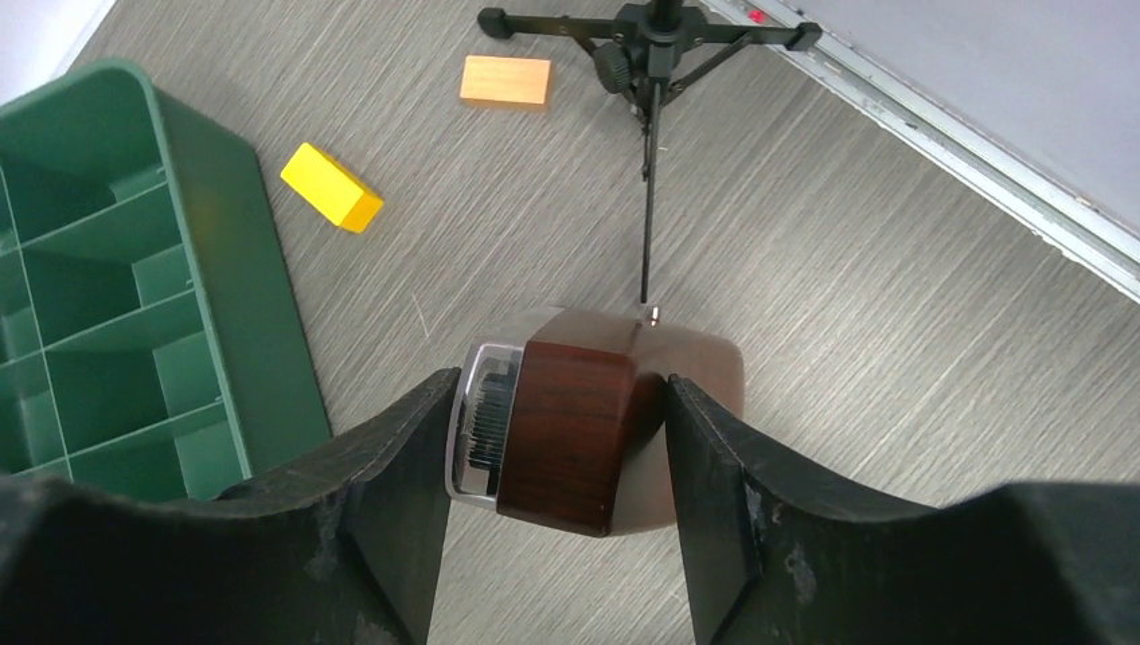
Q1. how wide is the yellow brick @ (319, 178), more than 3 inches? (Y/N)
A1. N

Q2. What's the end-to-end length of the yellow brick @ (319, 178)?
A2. ~2.2 inches

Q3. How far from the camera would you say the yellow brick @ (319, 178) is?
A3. ~13.0 inches

